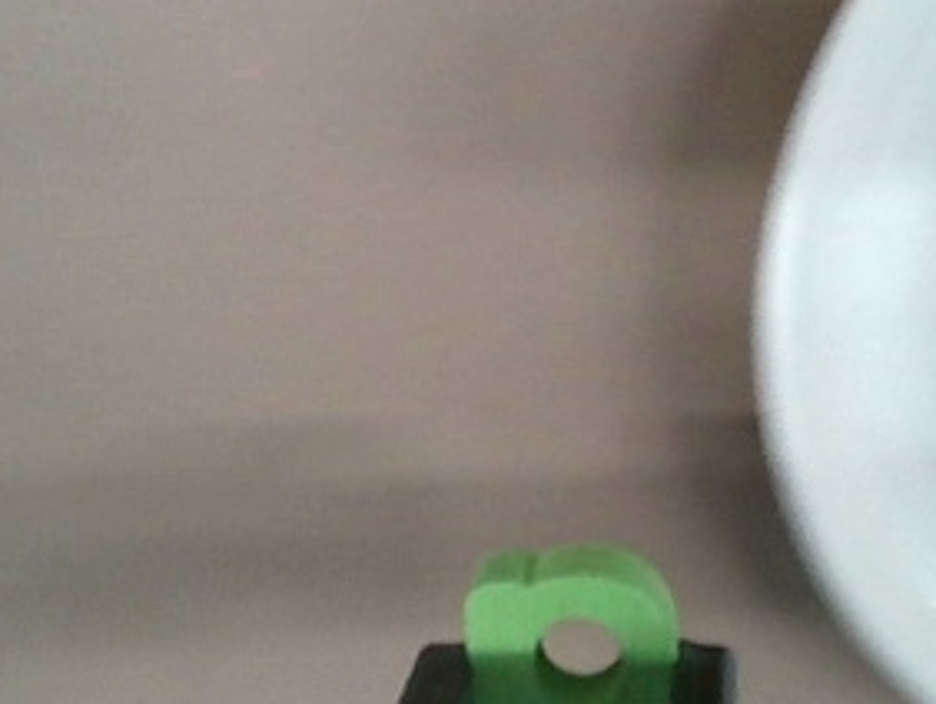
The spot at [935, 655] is 2 cm above the work surface.
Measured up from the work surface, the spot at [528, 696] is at 8 cm.
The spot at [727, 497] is 0 cm above the work surface.
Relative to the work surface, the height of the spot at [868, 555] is 2 cm.
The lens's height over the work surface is 20 cm.
